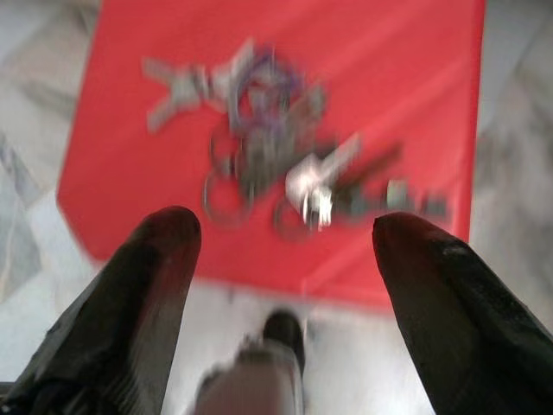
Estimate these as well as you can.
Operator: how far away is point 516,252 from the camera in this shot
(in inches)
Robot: 24.4 in
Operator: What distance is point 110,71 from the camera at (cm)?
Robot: 24.1 cm
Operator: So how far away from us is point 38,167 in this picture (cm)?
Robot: 74.8 cm
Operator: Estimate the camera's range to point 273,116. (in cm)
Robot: 21.6 cm
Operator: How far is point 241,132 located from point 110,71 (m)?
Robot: 0.106 m
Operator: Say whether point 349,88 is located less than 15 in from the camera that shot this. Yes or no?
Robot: yes
